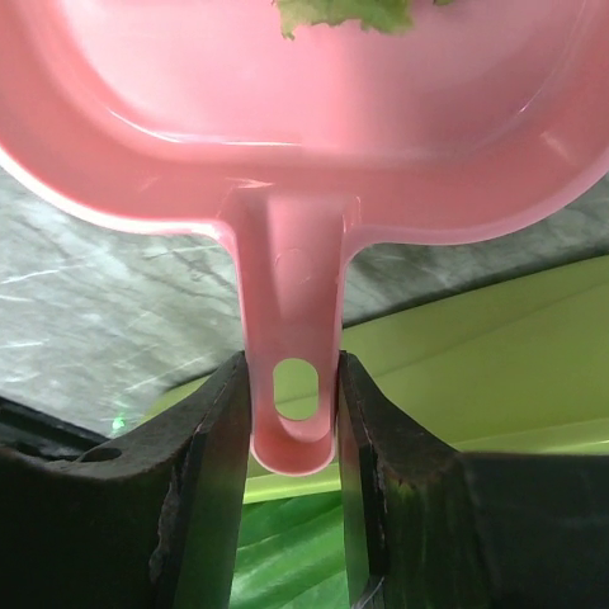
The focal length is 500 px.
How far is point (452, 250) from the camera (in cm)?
18.8
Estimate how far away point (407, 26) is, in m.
0.11
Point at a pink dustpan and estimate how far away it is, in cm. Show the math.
Pixel: (149, 114)
Opposite edges: (304, 29), (304, 473)
Apparent size = 473 - 29 = 444 px
True size ≈ 11.6 cm
Distance from the camera = focal length * true size / apparent size = 500 * 11.6 / 444 = 13.1 cm
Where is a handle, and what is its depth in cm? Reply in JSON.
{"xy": [287, 244], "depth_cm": 12.0}
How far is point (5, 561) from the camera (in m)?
0.04
